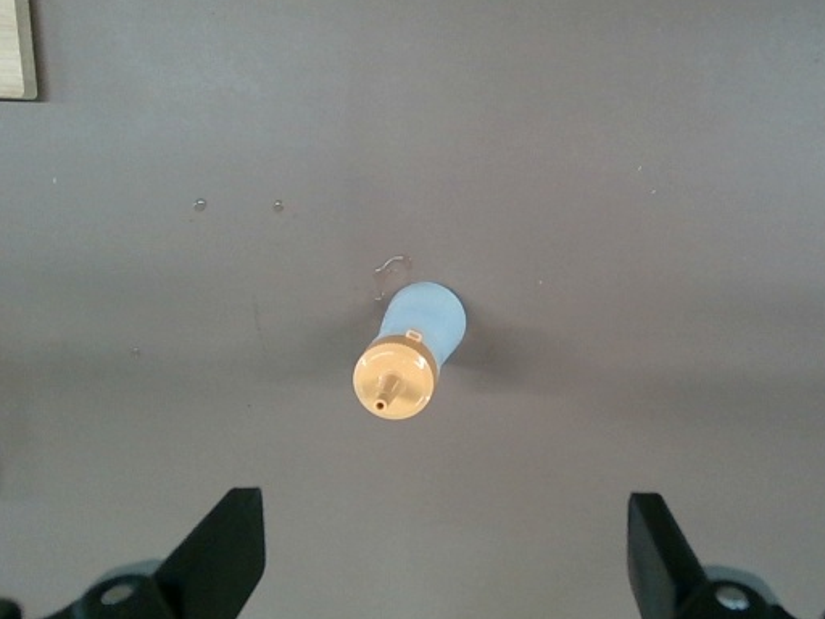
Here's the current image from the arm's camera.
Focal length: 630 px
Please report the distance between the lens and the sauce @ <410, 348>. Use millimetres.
402 mm
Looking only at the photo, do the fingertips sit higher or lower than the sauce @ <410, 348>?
lower
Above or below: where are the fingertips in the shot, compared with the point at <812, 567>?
above
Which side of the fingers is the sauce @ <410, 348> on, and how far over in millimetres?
40 mm to the left
